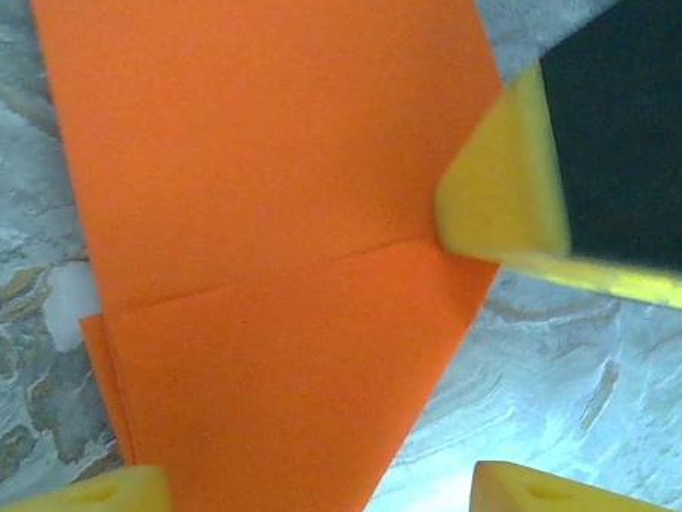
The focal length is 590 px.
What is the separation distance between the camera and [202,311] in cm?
12.6

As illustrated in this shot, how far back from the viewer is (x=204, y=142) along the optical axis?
0.431 ft

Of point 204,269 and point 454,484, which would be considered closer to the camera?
point 204,269

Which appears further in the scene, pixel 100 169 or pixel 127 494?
pixel 100 169

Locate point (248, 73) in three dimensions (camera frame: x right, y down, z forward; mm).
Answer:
(-21, -42, 137)

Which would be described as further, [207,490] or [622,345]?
[622,345]

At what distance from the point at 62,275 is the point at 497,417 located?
119 mm

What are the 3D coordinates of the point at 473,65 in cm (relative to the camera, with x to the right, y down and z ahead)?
(3.3, -4.7, 15.1)

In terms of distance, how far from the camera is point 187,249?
0.127m

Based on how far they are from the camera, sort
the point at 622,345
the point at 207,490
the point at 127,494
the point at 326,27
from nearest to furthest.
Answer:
the point at 127,494, the point at 207,490, the point at 326,27, the point at 622,345

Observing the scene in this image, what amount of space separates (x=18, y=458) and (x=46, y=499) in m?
0.053

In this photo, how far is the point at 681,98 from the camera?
3.61 inches

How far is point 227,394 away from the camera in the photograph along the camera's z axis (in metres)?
0.124

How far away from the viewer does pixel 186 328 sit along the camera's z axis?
124mm

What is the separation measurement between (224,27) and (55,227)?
0.196 feet

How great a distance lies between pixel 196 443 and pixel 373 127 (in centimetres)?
8.2

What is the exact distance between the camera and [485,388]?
16.6 cm

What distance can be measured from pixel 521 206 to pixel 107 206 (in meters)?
0.084

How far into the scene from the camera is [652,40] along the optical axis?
9.5 cm

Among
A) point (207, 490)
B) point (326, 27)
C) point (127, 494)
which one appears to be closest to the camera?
point (127, 494)

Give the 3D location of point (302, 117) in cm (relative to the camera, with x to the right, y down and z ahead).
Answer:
(-0.9, -3.2, 13.8)

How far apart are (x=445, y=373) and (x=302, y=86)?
0.084 m

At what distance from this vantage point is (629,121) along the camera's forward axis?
9.5 cm
